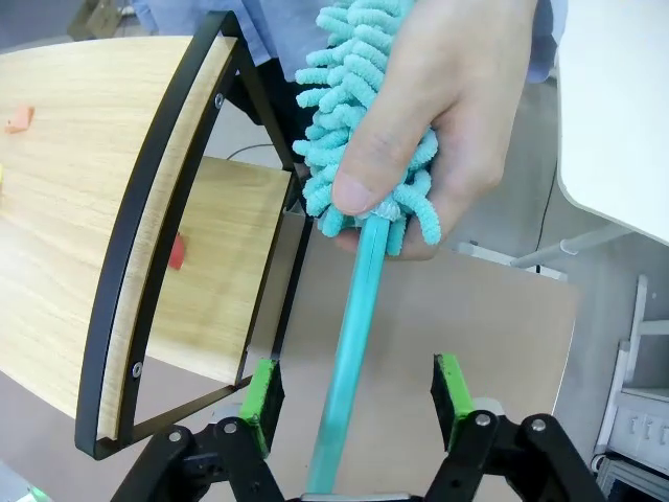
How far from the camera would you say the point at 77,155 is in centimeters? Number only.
15.3
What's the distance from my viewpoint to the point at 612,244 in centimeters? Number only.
129.4
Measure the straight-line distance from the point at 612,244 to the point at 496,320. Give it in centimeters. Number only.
128.7
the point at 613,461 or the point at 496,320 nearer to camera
point at 496,320
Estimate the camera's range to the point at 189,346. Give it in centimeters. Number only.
31.5
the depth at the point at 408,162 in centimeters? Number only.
12.8
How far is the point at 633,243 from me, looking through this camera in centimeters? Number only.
128.8
